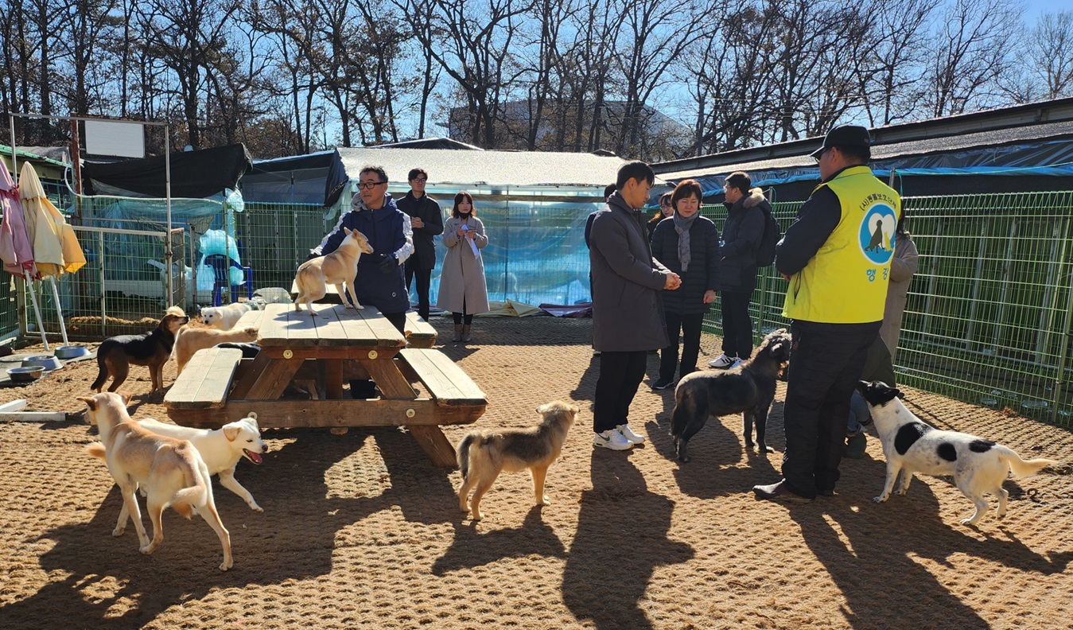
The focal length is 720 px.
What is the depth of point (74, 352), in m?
7.988
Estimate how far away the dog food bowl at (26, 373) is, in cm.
694.1
